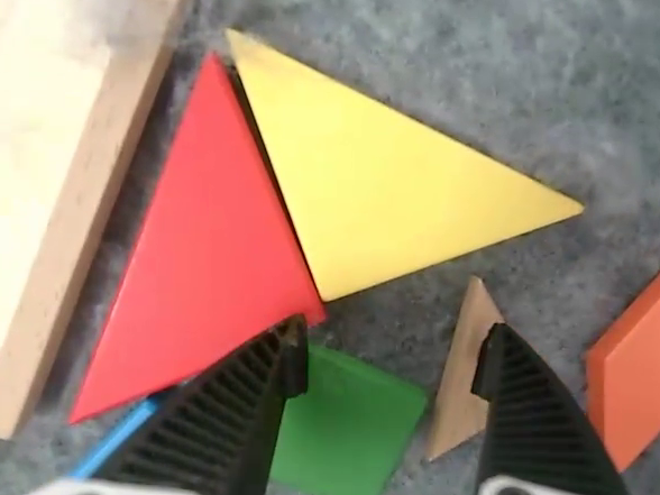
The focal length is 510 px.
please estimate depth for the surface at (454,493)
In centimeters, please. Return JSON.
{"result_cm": 14.1}

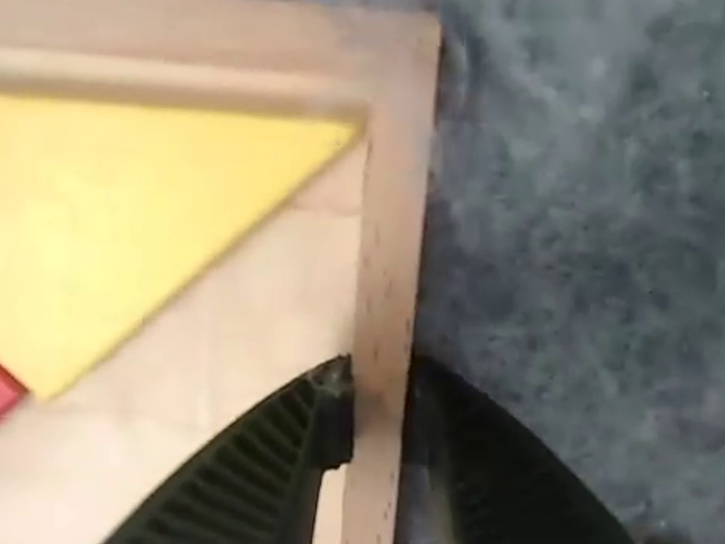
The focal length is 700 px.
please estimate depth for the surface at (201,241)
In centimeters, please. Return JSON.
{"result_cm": 11.6}

